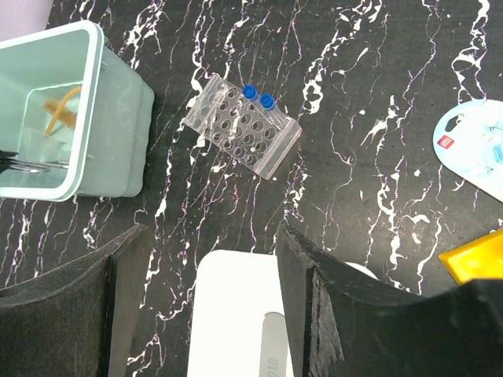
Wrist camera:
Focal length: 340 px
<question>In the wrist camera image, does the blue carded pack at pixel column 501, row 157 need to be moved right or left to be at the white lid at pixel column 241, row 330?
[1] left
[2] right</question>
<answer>1</answer>
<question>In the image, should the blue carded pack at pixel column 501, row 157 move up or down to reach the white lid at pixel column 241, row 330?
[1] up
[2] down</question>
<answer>2</answer>
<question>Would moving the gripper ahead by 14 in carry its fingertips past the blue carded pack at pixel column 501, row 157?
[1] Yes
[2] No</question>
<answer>1</answer>
